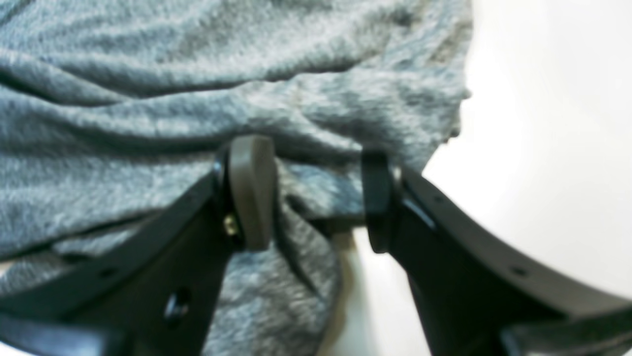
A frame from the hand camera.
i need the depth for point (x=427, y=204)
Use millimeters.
71 millimetres.
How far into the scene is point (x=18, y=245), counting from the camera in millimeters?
107 millimetres.
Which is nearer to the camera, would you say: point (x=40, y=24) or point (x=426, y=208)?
Point (x=426, y=208).
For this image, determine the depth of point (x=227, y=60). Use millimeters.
135 millimetres.
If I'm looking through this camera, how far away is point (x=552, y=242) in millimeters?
128 millimetres.
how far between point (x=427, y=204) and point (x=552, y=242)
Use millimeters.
103 millimetres.
